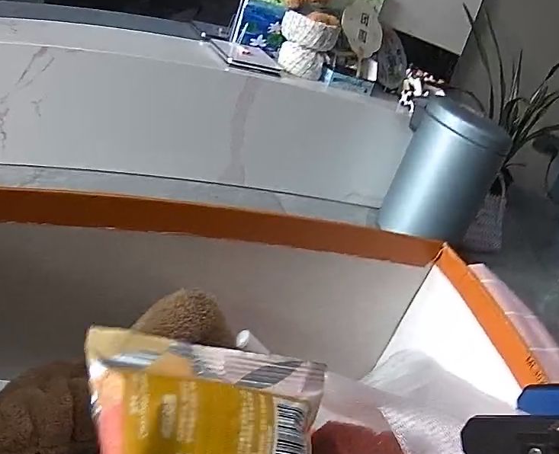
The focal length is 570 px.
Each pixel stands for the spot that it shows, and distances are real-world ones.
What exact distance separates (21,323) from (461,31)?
5.808 ft

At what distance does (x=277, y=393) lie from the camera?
6.91 inches

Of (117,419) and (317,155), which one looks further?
(317,155)

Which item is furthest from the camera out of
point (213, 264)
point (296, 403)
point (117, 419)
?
point (213, 264)

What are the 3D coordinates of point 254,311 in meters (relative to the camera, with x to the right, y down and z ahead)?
(-0.013, 0.042, 0.283)

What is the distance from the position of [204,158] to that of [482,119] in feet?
2.375

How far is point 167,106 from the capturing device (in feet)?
4.258

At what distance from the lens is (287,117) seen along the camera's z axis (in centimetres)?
141.9

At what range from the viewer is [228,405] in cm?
16.4

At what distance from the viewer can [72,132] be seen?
125.0cm

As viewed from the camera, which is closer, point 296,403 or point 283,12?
point 296,403

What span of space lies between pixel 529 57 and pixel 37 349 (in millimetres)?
2015

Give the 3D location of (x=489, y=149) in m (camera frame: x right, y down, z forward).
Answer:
(0.525, -0.208, 1.346)

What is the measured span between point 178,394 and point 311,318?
147mm

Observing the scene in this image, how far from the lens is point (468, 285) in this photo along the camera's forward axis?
282 millimetres

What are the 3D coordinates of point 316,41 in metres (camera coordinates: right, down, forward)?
(0.111, -0.478, 1.411)

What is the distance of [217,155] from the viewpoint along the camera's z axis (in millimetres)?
1416

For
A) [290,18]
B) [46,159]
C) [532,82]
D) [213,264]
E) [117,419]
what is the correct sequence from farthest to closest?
[532,82] > [290,18] > [46,159] > [213,264] > [117,419]

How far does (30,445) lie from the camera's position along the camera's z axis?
0.167 m

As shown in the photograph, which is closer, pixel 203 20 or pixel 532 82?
pixel 203 20

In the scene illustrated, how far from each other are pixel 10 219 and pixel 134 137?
1.145 m

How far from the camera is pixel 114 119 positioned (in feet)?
4.161

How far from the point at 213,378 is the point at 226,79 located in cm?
120.7
